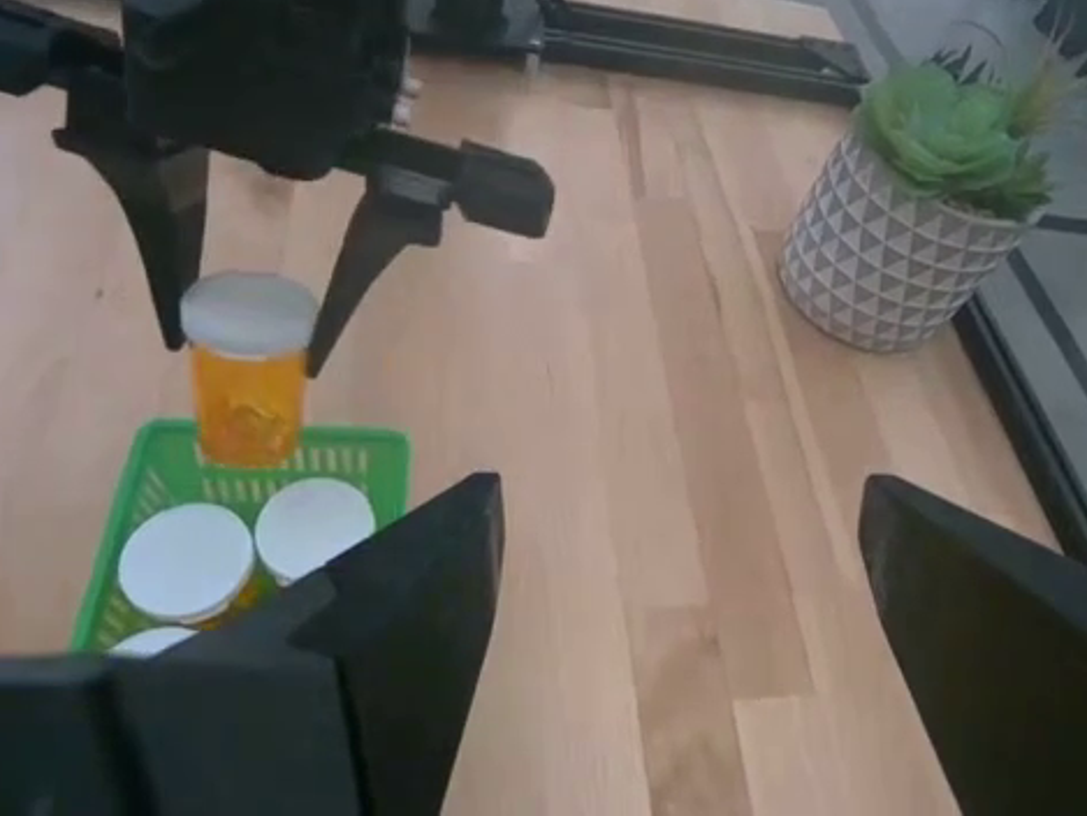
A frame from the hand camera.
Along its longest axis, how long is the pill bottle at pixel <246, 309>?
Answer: Around 7.4cm
